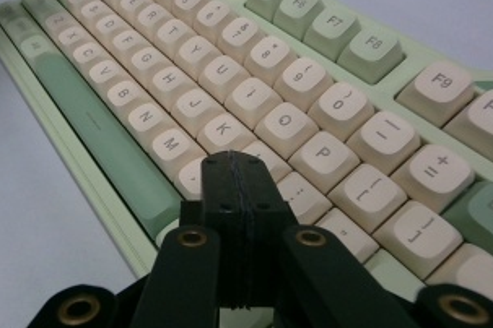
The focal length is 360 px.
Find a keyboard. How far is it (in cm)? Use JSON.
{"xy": [178, 62], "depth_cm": 16.6}
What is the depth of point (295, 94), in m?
0.138
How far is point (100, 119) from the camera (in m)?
0.155
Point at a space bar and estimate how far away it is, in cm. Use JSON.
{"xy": [148, 194], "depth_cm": 13.2}
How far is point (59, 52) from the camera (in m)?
0.189
